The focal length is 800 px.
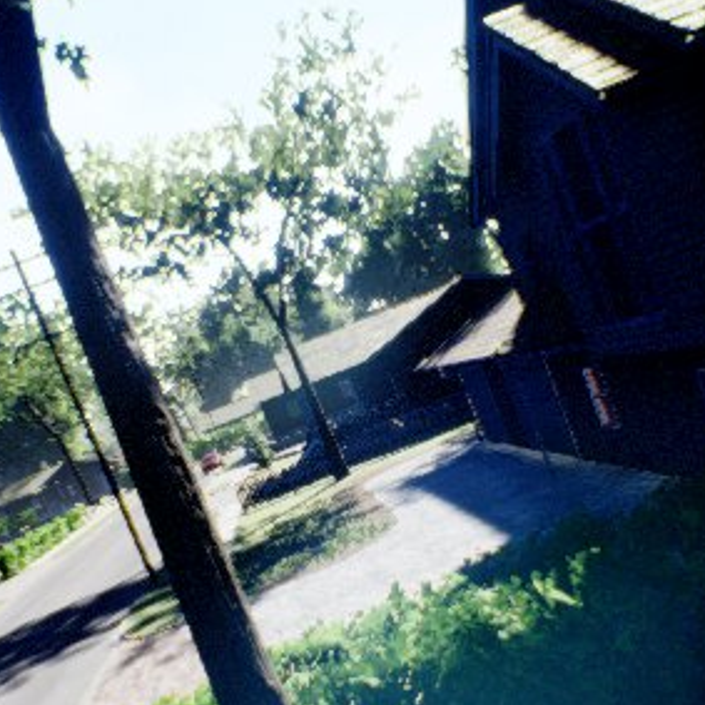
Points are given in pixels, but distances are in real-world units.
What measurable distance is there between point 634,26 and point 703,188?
2.54 metres

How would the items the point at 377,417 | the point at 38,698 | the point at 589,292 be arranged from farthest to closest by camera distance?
the point at 377,417
the point at 38,698
the point at 589,292

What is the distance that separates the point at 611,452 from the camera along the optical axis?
62.5ft

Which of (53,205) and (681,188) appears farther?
(681,188)

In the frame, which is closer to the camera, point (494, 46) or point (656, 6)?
point (656, 6)

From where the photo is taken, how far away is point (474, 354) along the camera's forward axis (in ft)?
75.8

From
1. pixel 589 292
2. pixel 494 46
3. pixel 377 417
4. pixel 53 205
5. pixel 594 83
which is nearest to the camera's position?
pixel 53 205

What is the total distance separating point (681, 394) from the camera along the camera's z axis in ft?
49.3

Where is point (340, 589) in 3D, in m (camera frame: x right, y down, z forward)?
(-0.28, 5.43, 17.54)

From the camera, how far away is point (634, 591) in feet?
23.2

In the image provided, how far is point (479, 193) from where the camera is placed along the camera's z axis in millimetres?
20490

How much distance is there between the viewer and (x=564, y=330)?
16559 mm

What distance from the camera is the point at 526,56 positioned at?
12.5 m

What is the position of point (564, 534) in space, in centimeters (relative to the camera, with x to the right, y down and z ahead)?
(211, 185, 780)

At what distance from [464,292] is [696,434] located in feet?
94.8

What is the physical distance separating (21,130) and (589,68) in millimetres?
7826

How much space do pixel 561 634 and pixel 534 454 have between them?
694 inches

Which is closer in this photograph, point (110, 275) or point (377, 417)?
point (110, 275)

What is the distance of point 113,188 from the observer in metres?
31.8

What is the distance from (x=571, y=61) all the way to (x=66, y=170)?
305 inches

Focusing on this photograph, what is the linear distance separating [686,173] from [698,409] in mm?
4939

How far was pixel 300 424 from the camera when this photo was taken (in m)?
70.5

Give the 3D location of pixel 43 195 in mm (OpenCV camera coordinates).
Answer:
(-2507, -1227, 6650)
